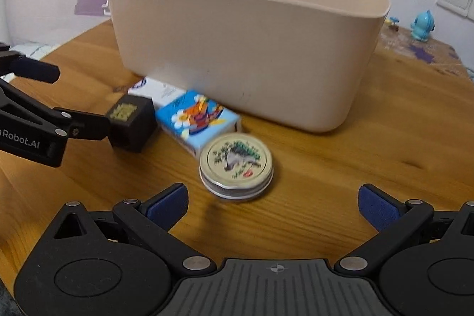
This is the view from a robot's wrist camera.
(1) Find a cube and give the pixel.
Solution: (131, 120)
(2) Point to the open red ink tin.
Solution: not found
